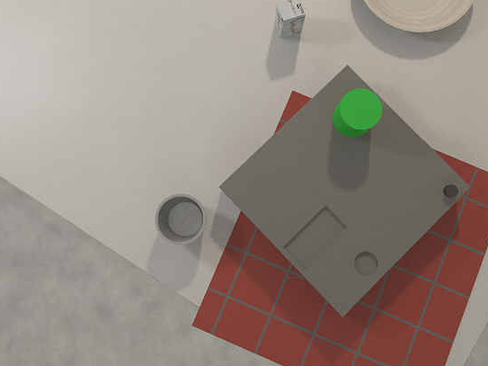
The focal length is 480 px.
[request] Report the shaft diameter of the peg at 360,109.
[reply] 42 mm
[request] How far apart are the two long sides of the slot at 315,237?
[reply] 33 mm
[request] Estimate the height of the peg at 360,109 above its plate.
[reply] 44 mm
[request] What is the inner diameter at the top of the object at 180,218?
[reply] 49 mm
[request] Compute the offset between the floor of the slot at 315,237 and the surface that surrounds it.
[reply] 3 mm
